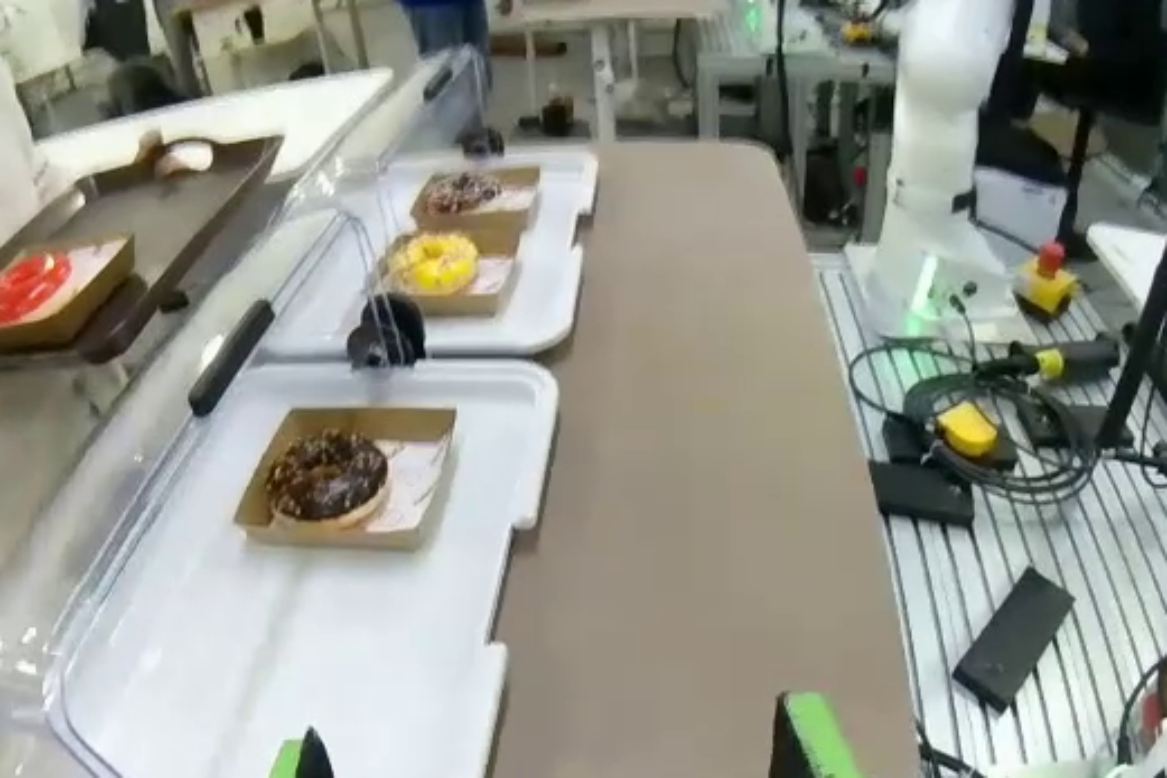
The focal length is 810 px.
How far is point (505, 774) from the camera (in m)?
0.437
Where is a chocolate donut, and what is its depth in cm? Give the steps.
Position in the image: (325, 476)
Opposite edges: (267, 494), (384, 455)
Size in the image = sqrt((384 - 267)**2 + (494 - 455)**2) = 123 px
Actual size ~ 9.0 cm
Depth = focal length * actual size / size in the image = 810 * 9.0 / 123 = 59.3 cm
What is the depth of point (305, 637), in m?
0.516
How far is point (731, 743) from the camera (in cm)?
43.2
